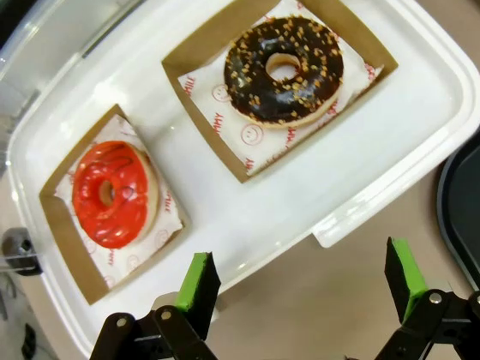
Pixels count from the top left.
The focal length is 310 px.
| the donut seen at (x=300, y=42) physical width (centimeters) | 8.9 |
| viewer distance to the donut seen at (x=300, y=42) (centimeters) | 22.0 |
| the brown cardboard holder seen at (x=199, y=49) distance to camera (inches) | 9.9 |
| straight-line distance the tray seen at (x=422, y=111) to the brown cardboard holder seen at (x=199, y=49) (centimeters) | 19.2 |
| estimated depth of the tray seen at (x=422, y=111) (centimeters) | 22.5 |
